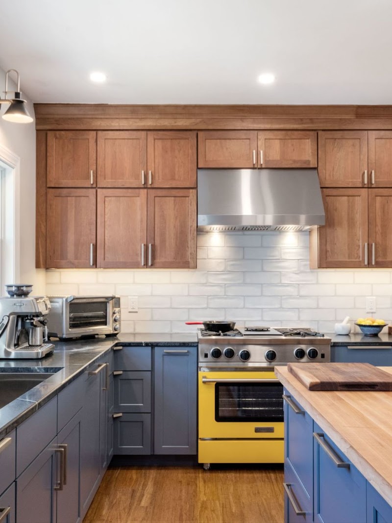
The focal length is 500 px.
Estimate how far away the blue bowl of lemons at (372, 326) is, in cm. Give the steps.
Opposite edges: (355, 323), (387, 323)
Physical size ≈ 25.0 cm
Apparent size = 387 - 355 = 32 px
Depth = focal length * physical size / apparent size = 500 * 25.0 / 32 = 390.6 cm
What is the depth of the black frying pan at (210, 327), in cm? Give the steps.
Opposite edges: (185, 323), (235, 325)
Physical size ≈ 37.1 cm
Apparent size = sqrt((235 - 185)^2 + (325 - 323)^2) = 50 px
Depth = focal length * physical size / apparent size = 500 * 37.1 / 50 = 371.0 cm
